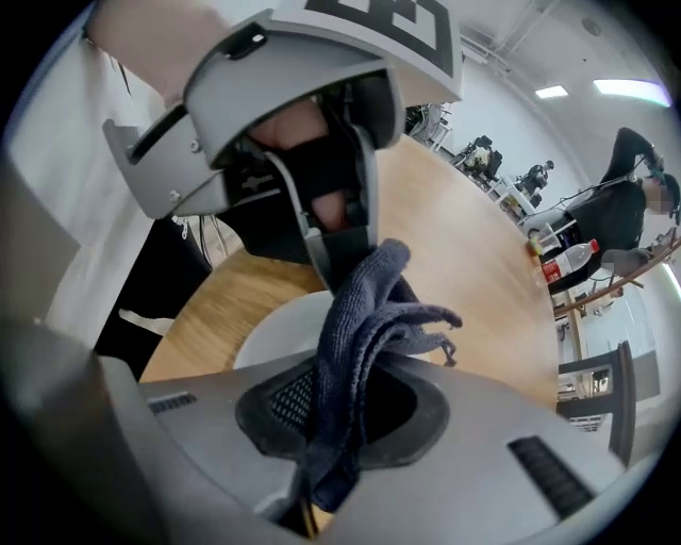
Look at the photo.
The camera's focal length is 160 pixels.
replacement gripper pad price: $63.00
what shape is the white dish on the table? it looks round.
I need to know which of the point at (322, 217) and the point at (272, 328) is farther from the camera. the point at (272, 328)
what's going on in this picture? a handheld gripper is holding a dark blue cloth over a round wooden table, with a person in black and some equipment in the background.
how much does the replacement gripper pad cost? it costs $63.00.
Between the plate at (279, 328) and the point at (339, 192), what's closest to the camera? the point at (339, 192)
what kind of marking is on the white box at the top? a black and white square marker pattern
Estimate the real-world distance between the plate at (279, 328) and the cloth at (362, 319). 0.064 m
